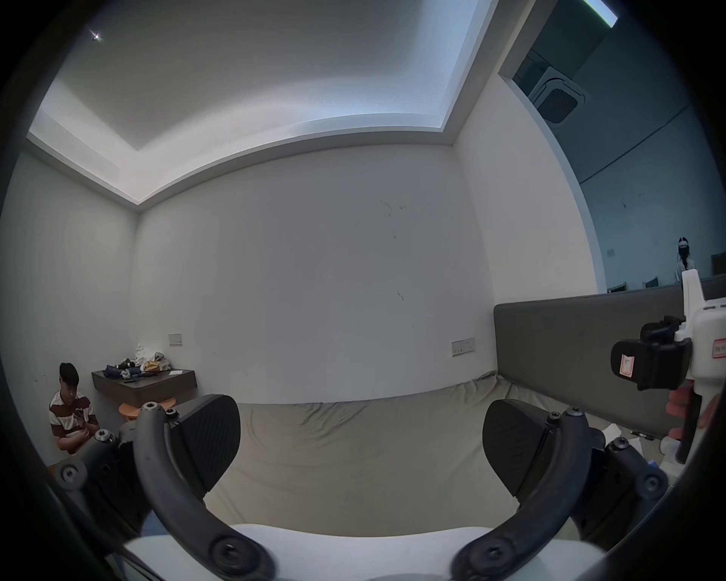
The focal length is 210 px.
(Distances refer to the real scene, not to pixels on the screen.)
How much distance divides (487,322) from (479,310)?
10.6cm

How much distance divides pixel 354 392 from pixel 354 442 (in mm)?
480

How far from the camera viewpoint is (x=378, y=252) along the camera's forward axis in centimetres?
137.3

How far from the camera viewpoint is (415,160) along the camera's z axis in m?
1.456

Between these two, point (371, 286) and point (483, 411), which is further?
point (371, 286)

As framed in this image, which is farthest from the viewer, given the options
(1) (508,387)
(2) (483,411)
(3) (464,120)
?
(3) (464,120)

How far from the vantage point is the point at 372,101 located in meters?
1.366

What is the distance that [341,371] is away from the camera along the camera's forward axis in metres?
1.293

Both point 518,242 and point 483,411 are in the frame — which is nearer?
point 483,411

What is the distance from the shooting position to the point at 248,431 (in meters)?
0.883

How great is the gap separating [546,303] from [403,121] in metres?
1.678

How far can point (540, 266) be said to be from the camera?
2.862 ft

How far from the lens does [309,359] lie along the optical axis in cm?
129.9

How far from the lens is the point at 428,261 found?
136.9 cm

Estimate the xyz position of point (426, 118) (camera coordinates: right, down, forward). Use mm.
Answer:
(543, -1492, 1407)

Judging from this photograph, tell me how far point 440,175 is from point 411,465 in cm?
179.5

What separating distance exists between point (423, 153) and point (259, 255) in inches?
58.46

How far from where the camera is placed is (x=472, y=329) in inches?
52.10

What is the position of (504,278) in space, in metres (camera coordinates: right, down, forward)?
(0.915, -0.088, 1.204)

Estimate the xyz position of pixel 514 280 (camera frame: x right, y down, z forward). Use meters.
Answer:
(0.920, -0.066, 1.106)

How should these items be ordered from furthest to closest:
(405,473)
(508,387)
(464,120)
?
1. (464,120)
2. (508,387)
3. (405,473)

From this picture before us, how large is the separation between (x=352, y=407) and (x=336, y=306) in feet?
2.069
